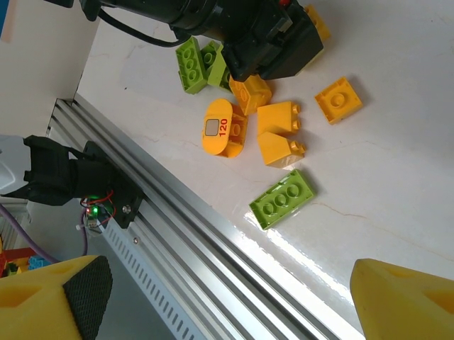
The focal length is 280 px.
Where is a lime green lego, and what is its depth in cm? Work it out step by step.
Position in the image: (286, 196)
Endpoints: (256, 217), (305, 182)
Span in the image = √((305 - 256)² + (217 - 182)²) = 60 px
Physical span ≈ 6.3 cm
Depth = focal length · physical span / span in the image = 280 · 6.3 / 60 = 29.4 cm
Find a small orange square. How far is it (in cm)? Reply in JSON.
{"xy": [339, 102], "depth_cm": 25.1}
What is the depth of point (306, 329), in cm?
26.1
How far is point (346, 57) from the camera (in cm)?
25.9
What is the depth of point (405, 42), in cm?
23.1
